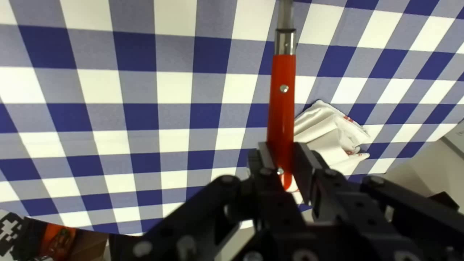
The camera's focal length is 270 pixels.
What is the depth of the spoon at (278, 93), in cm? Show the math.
True size ≈ 1.5 cm
Opposite edges: (270, 93), (294, 95)
Apparent size = √((294 - 270)² + (95 - 93)²) = 24 px
Depth = focal length · true size / apparent size = 270 · 1.5 / 24 = 16.9 cm
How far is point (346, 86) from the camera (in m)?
0.37
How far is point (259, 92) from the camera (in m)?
0.35
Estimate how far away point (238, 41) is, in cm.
29.8
